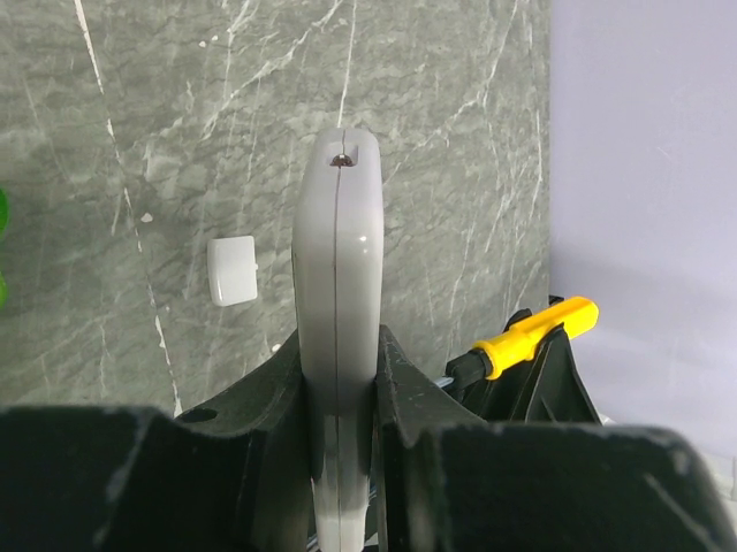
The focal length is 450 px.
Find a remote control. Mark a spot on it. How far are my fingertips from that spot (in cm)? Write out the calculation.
Where the fingertips would meet: pixel (349, 332), depth ≈ 14.9 cm
Remote control: pixel (336, 265), depth ≈ 7.8 cm
Ahead = object depth − fingertip depth = 7.8 − 14.9 = -7.1 cm
Right of the fingertips ≈ 0.1 cm
Down from the fingertips ≈ -2.0 cm
Total distance = √(ahead² + right² + down²) = √((-7.1)² + 0.1² + (-2.0)²) = 7.4 cm
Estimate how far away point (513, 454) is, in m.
0.033
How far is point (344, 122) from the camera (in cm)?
38.9
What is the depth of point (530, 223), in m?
0.658
